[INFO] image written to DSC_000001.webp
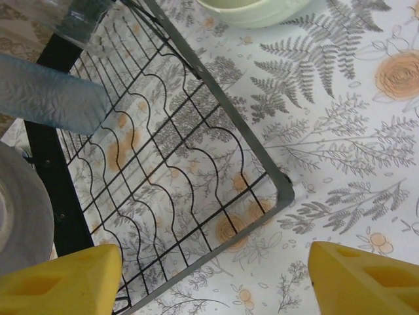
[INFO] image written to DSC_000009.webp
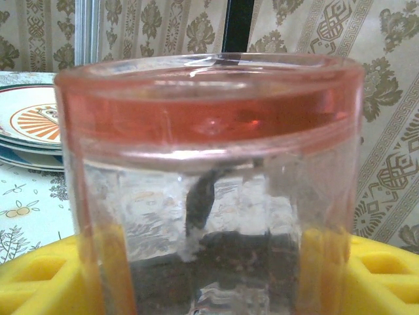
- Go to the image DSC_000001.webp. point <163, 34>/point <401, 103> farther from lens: point <163, 34>
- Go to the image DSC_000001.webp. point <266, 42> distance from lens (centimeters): 28.1
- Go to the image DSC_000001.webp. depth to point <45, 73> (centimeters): 32.0
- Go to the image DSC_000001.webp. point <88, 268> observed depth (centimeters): 7.2
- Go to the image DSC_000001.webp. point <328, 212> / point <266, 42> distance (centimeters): 19.0
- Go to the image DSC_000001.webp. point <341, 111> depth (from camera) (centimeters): 23.4
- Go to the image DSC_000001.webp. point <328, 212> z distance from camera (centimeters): 23.2
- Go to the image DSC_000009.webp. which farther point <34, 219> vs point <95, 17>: point <95, 17>
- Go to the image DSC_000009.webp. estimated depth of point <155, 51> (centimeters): 51.6
